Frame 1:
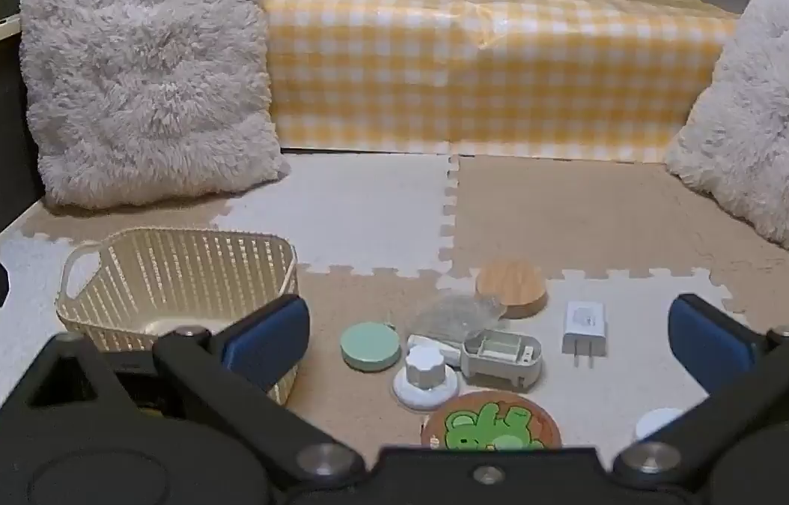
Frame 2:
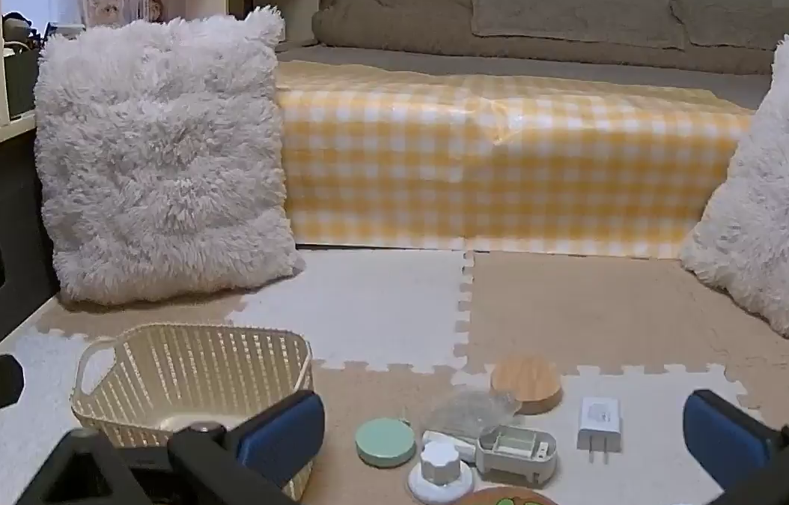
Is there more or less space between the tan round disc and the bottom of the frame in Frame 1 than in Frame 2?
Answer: more
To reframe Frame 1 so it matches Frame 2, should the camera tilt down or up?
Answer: up
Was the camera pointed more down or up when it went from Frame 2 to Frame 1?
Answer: down
